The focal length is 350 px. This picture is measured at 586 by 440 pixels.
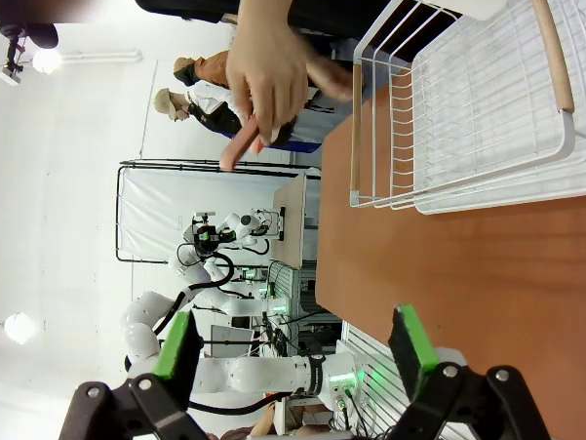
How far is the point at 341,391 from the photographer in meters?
0.985

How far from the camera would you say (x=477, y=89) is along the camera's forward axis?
471 mm

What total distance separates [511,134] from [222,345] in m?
2.705

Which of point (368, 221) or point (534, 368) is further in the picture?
point (368, 221)

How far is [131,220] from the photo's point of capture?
354.4 cm

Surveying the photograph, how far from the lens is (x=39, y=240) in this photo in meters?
4.294

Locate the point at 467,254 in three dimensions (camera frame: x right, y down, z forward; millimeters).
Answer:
(270, 52, 498)

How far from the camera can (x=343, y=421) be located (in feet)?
3.332

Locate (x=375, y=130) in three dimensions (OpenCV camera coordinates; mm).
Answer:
(203, -221, 831)

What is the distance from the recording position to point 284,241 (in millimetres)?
2563

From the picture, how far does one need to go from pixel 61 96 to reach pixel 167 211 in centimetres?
306.9

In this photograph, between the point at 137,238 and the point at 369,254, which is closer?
the point at 369,254

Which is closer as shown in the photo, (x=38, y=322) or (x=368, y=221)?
(x=368, y=221)

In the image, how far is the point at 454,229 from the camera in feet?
1.745

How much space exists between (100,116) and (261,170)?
114.29 inches

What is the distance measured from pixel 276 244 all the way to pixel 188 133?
299.9cm

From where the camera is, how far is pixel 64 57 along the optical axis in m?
4.421
